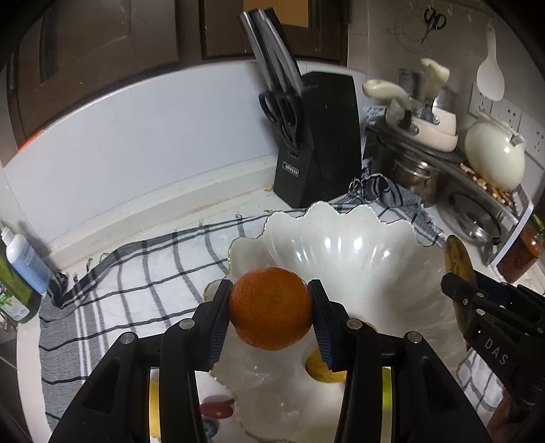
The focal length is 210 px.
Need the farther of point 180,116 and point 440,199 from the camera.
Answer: point 440,199
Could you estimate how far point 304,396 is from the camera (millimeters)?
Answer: approximately 152 millimetres
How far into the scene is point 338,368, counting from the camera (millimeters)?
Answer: approximately 64 millimetres
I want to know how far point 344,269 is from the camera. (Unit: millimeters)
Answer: approximately 262 millimetres
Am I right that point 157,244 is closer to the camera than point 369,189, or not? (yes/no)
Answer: yes
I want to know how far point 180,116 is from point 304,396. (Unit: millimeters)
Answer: approximately 393 millimetres
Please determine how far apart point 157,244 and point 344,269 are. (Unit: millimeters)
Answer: approximately 283 millimetres
